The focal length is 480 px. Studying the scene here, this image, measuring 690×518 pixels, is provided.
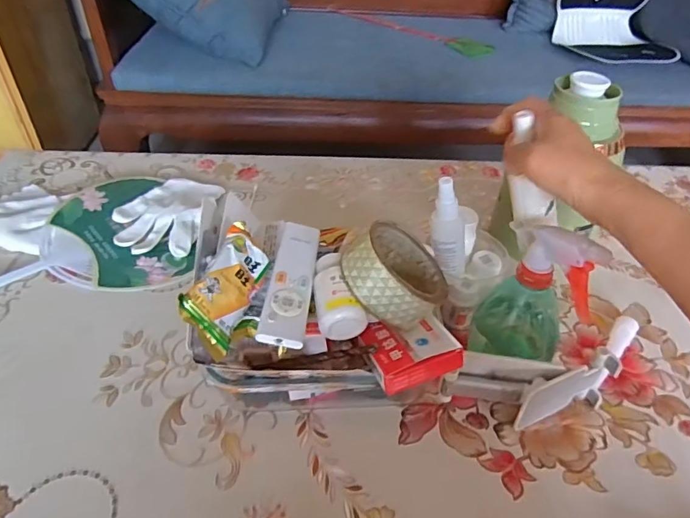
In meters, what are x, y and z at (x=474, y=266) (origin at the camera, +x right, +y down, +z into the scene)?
(0.143, 0.007, 0.522)

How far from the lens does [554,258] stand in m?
0.388

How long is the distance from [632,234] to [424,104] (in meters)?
1.142

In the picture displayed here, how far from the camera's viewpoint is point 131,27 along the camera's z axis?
62.81 inches

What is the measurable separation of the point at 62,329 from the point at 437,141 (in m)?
1.176

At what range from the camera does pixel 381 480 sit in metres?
0.420

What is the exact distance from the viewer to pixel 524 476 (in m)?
0.422

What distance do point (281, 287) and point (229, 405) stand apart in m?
0.139

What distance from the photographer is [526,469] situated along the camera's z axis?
16.78 inches

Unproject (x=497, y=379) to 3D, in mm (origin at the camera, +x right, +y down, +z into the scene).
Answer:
(141, 109, 446)

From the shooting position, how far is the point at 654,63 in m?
1.418

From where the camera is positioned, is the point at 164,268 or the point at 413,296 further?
the point at 164,268

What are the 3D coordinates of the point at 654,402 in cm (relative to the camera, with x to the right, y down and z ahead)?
(30.7, 14.1, 47.2)

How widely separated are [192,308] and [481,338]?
0.266 metres

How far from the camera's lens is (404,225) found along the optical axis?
0.678 meters

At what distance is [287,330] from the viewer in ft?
1.243

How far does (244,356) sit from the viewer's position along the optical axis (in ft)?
1.452

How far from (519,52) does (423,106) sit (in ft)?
1.444

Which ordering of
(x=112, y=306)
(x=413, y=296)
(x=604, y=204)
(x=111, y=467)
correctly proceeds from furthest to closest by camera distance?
1. (x=112, y=306)
2. (x=111, y=467)
3. (x=413, y=296)
4. (x=604, y=204)

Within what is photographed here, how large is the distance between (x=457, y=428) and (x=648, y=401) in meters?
0.197

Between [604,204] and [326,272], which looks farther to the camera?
[326,272]

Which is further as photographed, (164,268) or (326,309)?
(164,268)

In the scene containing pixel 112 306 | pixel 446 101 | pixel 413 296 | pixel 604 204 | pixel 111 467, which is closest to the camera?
pixel 604 204
